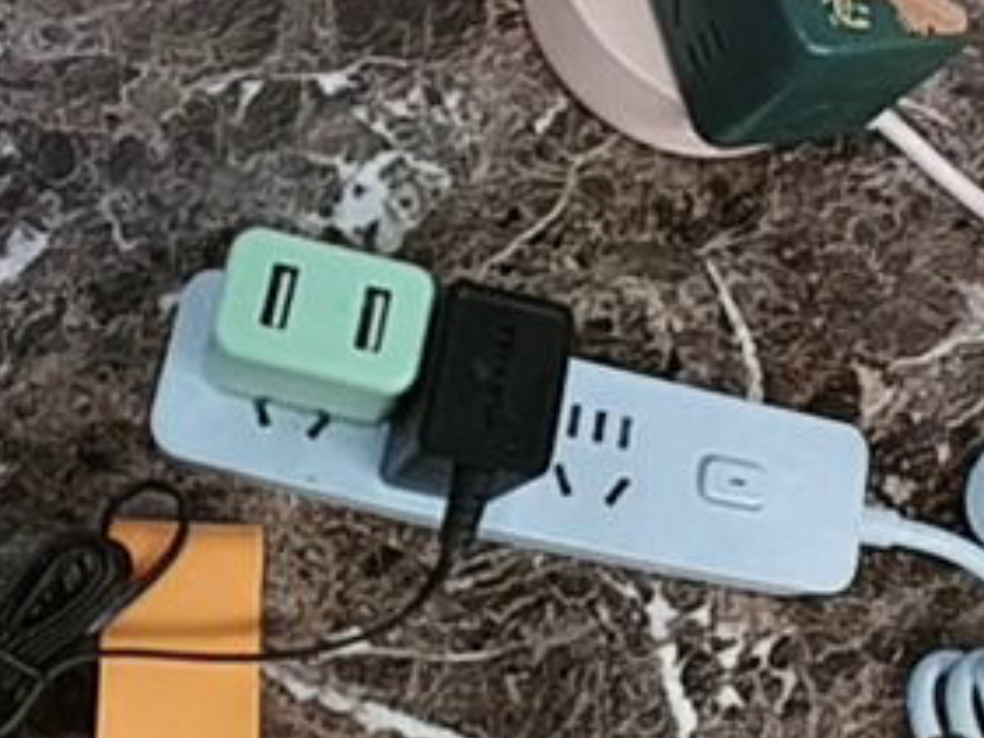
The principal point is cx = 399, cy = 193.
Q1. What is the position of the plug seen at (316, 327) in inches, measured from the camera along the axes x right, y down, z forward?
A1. (-0.6, 1.0, 8.8)

